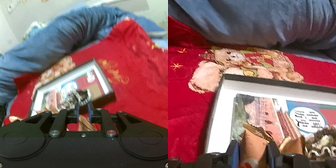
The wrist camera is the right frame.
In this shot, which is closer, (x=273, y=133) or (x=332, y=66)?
(x=273, y=133)

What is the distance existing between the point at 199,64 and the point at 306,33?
396 millimetres

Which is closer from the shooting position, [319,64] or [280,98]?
[280,98]

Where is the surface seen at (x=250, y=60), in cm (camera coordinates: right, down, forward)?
(-0.4, -7.3, 58.7)

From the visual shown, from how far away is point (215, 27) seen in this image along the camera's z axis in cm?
57.7

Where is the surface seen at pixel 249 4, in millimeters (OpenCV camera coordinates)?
(-8, -240, 554)

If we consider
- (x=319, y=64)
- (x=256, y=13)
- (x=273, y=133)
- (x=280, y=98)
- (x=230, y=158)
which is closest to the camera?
(x=230, y=158)

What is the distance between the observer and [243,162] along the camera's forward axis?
132 mm

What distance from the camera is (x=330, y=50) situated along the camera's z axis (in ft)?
2.569

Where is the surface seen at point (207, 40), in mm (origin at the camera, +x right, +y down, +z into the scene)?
(-147, -144, 616)

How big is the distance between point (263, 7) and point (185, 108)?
0.388m

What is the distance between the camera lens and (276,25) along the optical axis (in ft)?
1.964

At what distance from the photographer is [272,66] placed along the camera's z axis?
0.584 metres

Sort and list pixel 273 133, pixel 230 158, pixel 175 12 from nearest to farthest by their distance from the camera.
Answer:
1. pixel 230 158
2. pixel 273 133
3. pixel 175 12

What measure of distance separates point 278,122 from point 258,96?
8.1 centimetres

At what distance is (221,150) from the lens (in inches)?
10.60

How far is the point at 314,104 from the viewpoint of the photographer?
0.414 meters

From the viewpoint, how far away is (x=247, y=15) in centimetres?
56.7

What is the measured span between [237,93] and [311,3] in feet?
1.342

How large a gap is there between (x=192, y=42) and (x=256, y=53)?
212mm

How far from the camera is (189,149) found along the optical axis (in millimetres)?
264

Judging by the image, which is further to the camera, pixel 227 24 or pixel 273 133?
pixel 227 24

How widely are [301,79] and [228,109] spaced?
10.22 inches
